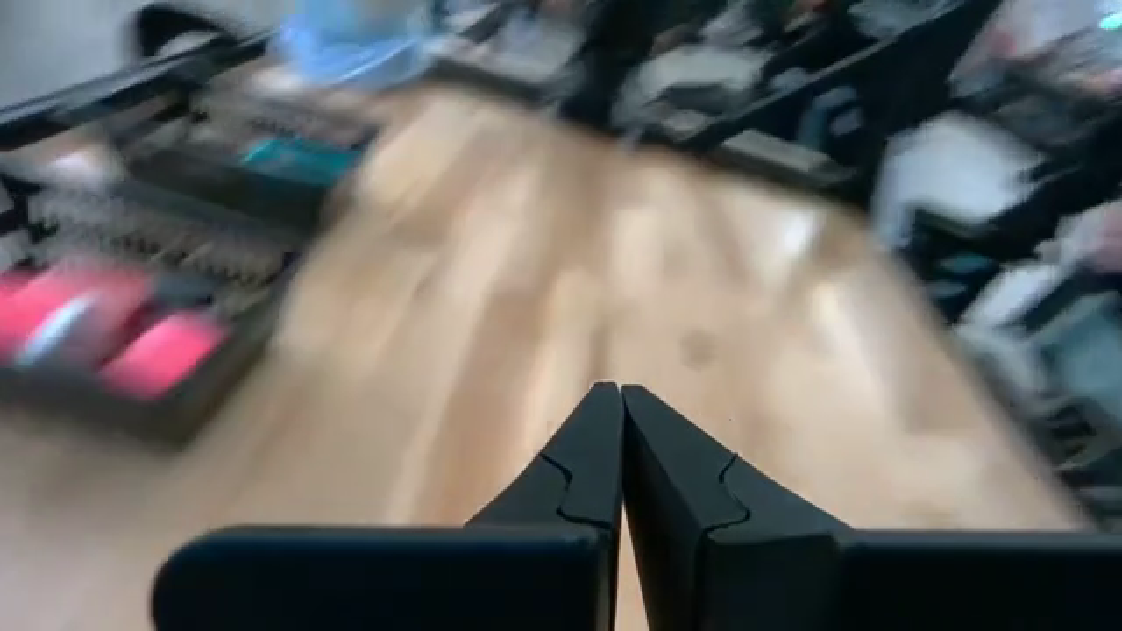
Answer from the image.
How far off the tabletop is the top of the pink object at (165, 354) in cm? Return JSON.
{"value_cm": 3.8}
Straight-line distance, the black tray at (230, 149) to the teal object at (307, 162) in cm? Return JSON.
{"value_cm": 8.0}
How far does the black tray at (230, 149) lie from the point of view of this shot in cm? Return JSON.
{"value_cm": 43.2}
